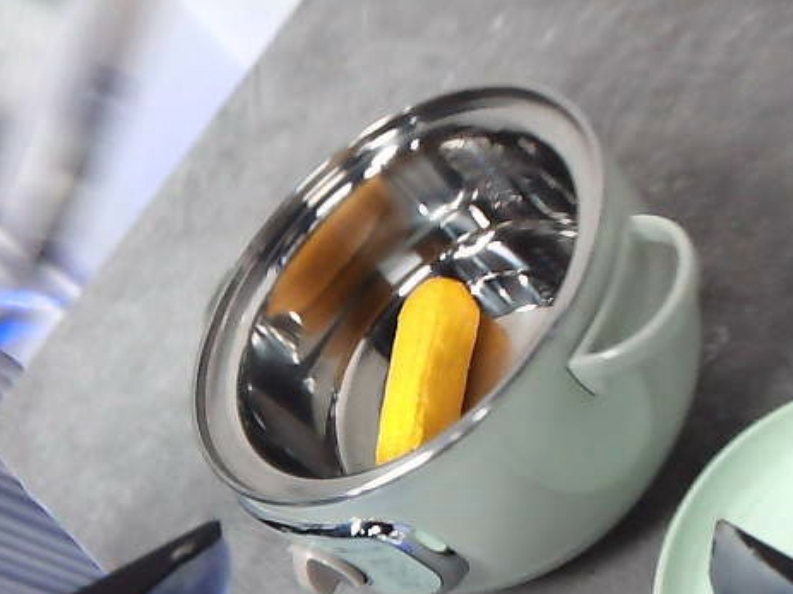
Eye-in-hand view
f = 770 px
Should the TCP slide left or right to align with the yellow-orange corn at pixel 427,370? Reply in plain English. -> With respect to the fingers, the yellow-orange corn at pixel 427,370 is located on the left.
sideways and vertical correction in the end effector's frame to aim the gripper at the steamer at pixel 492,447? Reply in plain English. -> The alignment correction needed for the steamer at pixel 492,447 in the gripper frame is 9 millimetres to the right and 55 millimetres down.
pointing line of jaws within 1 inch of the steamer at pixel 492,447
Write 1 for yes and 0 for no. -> 0
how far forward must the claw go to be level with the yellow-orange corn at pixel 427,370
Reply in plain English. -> In the gripper's forward direction, the gap from the tips to the yellow-orange corn at pixel 427,370 measures 253 millimetres.
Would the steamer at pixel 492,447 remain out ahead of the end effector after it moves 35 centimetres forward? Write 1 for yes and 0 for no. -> 0
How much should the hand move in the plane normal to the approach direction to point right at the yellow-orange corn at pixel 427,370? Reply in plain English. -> Aligning the claw with the yellow-orange corn at pixel 427,370 in the gripper's frame takes 21 millimetres to the left and 59 millimetres down.
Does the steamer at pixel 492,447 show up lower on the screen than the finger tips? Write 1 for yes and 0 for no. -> 0.
